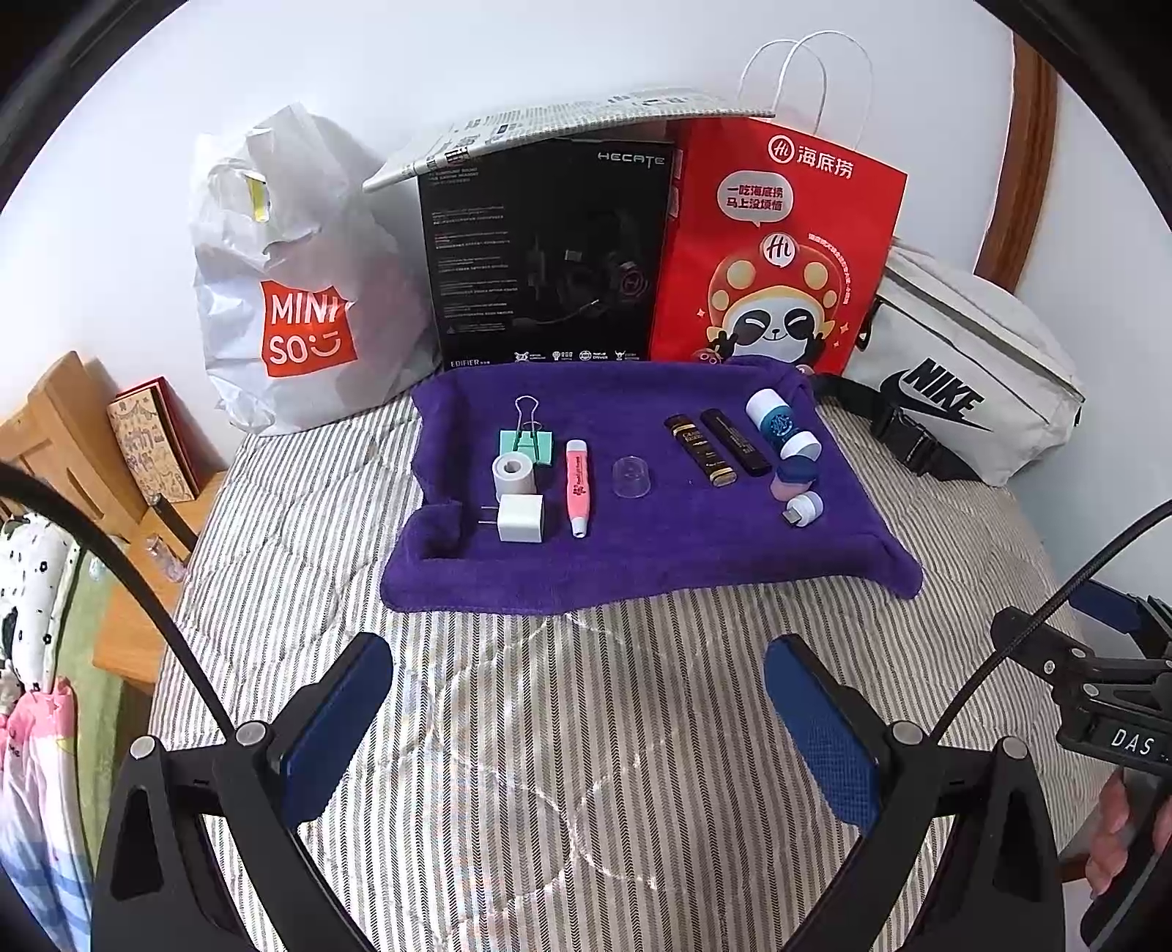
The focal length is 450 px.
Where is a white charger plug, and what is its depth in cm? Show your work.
Location: (521, 518)
Endpoints: (519, 543), (521, 494)
Size in pixels = sqrt((521 - 519)^2 + (543 - 494)^2) = 49 px
Actual size: about 3.2 cm
Depth = focal length * actual size / size in pixels = 450 * 3.2 / 49 = 29.4 cm
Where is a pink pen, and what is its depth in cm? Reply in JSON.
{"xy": [579, 488], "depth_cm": 32.5}
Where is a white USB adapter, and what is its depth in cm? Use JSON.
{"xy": [804, 507], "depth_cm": 31.1}
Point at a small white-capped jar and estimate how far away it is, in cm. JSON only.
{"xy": [800, 449], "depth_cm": 33.5}
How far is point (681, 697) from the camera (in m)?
0.25
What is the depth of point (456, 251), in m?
0.33
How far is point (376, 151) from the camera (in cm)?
31.7
